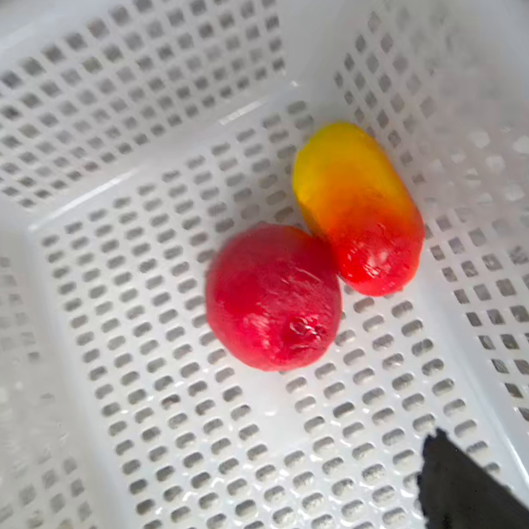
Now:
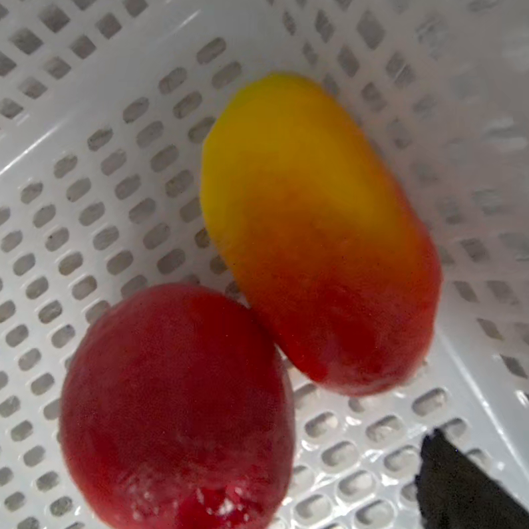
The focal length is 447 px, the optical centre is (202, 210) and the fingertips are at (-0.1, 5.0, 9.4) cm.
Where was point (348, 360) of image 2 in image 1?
[375, 268]
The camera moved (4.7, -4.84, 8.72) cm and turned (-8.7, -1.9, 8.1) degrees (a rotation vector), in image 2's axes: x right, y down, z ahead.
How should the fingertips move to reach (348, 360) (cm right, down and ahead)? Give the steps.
Same point in image 1: (375, 268)
Lens distortion: small
Without the rotation = (375, 268) rotated by (8.7, 1.9, -8.1) degrees = (393, 174)
Disparity in y = 174 − 360 = -186 px
Pixels from centre = 174 − 210 = -36 px
Depth = (focal length × move down − pixels from centre × move ahead) / disparity = (447 × (-4.84) − (-36) × 8.72) / (-186) = (-2163.48 − (-313.92)) / (-186) = -1849.56 / (-186) = 9.9 cm
Right of the camera ≈ 3.3 cm
Down from the camera ≈ 3.1 cm
From the fingertips = (right, down, depth) − fingertips = (3.3, 3.1, 9.9) − (-0.1, 5.0, 9.4) = (3.4, -1.9, 0.5) cm
Between the fingers? maybe
